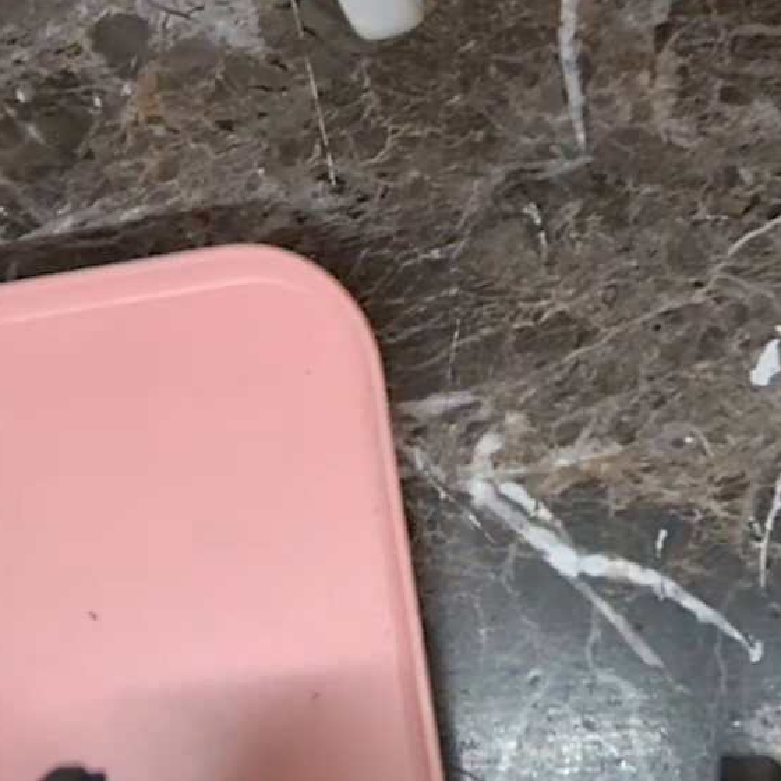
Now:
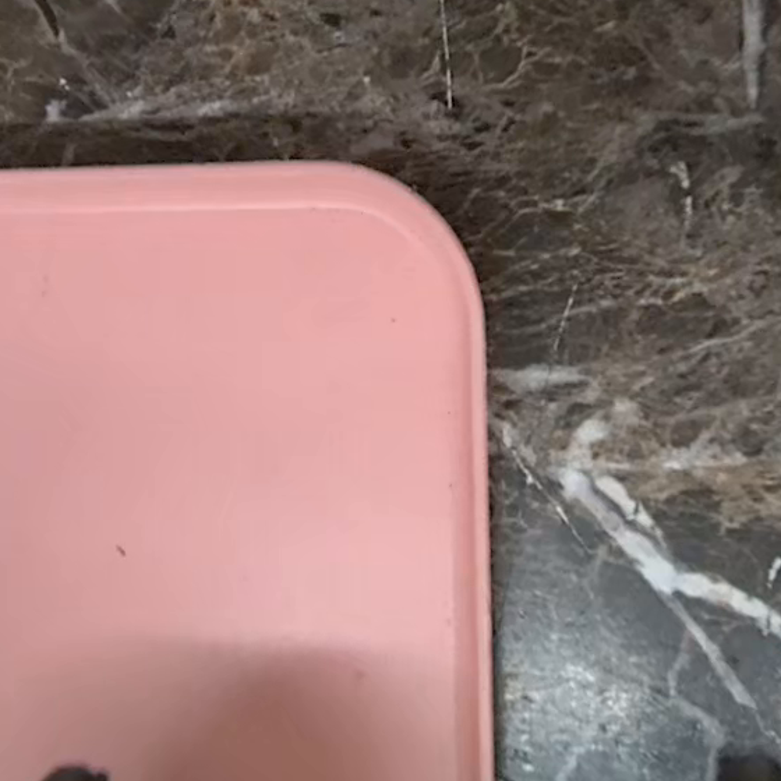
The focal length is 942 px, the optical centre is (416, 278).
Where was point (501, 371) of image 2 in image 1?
[405, 404]
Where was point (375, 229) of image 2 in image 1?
[283, 296]
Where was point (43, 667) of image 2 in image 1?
[34, 735]
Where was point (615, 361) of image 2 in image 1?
[501, 380]
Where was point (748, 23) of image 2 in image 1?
[569, 81]
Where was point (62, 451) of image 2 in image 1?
[31, 533]
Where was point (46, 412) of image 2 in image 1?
[14, 500]
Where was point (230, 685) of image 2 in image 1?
[204, 723]
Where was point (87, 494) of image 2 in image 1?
[57, 569]
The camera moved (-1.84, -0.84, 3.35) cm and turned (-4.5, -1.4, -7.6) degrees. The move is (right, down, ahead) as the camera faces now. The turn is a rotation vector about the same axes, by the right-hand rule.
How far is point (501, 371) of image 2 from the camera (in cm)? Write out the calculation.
Match in image 1: (405, 404)
Lens distortion: small, but non-square pixels can throw off triangulation
Depth ≈ 21.2 cm
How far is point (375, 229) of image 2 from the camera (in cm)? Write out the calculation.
Match in image 1: (283, 296)
Lens distortion: small
Corrected for the turn = (283, 296) rotated by (4.5, 1.4, 7.6) degrees = (310, 206)
Shift in x = 310 - 375 = -65 px
Pixels from centre = 310 - 416 = -106 px
Depth = (focal length · move right - pixels from centre · move ahead) / shift = (942 · (-1.84) - (-106) · 3.35) / (-65) = (-1733.28 - (-355.1)) / (-65) = -1378.18 / (-65) = 21.2 cm
